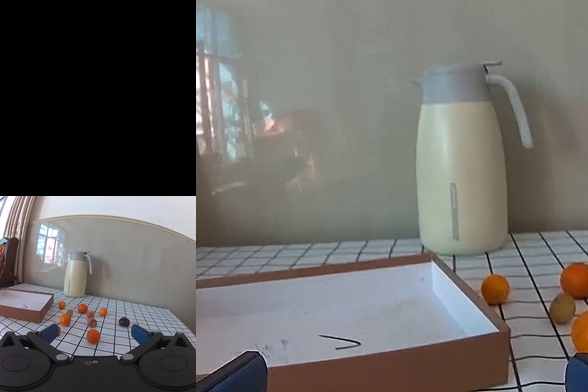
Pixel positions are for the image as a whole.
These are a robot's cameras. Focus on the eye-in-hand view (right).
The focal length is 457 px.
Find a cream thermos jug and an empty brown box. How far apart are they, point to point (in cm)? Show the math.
Cream thermos jug: pixel (462, 166), depth ≈ 62.1 cm
Empty brown box: pixel (297, 383), depth ≈ 29.5 cm
Gap across the image ≈ 25.0 cm
Depth gap = 62.1 − 29.5 = 32.6 cm
Total distance = √(gap across the image² + depth gap²) = √(25.0² + 32.6²) = 41.1 cm
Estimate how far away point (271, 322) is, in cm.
46.2
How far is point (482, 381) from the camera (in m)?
0.329
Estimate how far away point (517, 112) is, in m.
0.616
